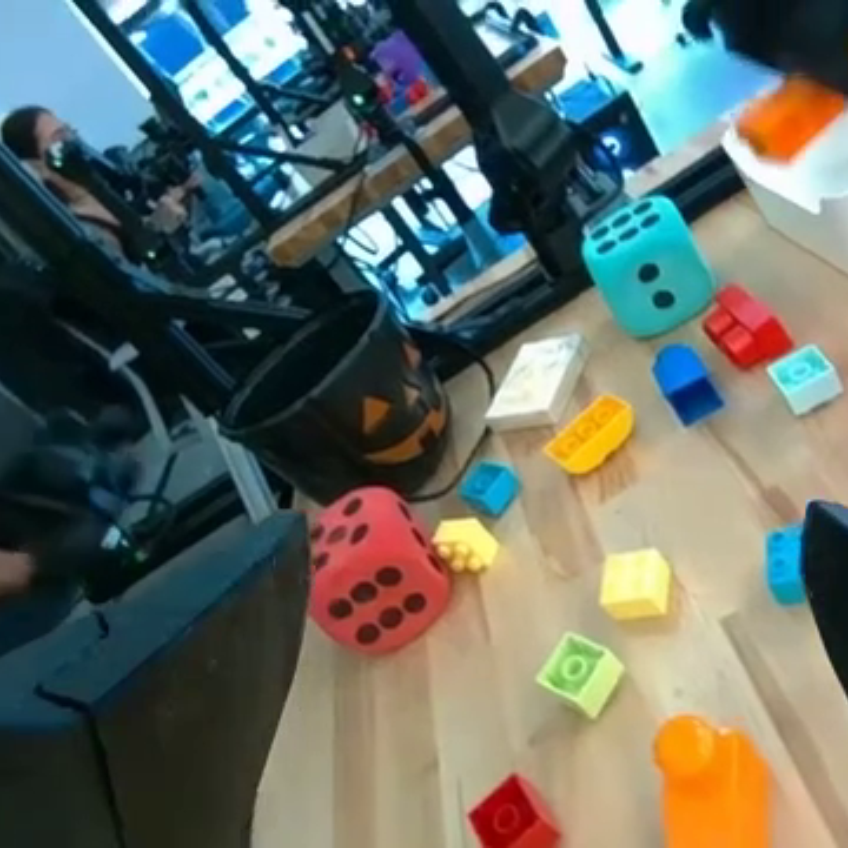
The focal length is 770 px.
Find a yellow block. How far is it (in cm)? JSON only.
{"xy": [637, 573], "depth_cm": 42.8}
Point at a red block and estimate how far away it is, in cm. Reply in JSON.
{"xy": [743, 328], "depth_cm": 52.6}
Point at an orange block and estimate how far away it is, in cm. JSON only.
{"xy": [717, 776], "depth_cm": 30.0}
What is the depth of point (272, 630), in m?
0.090
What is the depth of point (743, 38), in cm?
49.0
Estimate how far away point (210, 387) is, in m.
0.735
